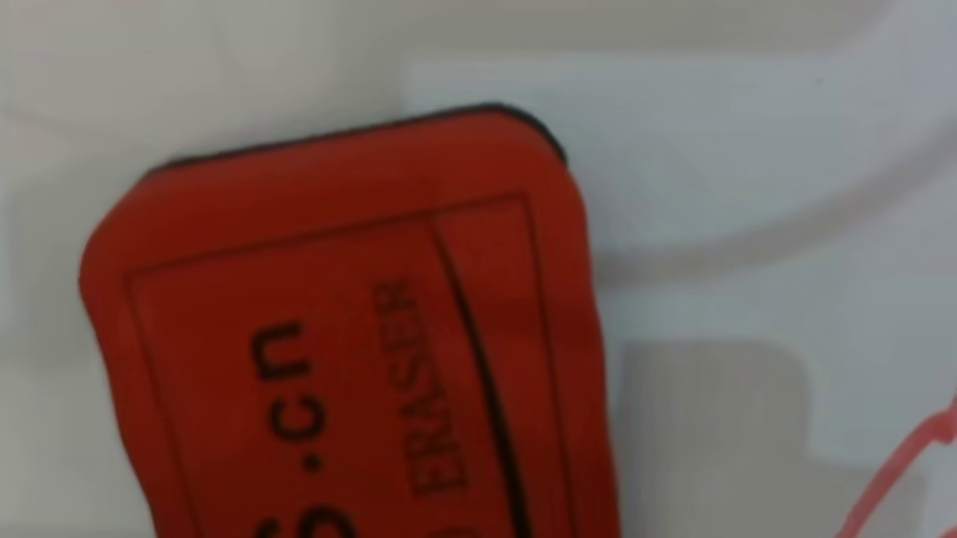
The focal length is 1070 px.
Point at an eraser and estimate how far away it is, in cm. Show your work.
Location: (355, 471)
Opposite edges: (147, 501), (609, 441)
Apparent span = sqrt((609 - 147)^2 + (501 - 441)^2) = 466 px
Actual span: about 5.4 cm
Depth = focal length * actual span / apparent span = 1070 * 5.4 / 466 = 12.4 cm
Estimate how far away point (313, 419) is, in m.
0.120
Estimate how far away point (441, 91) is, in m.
0.129
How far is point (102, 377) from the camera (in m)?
0.143
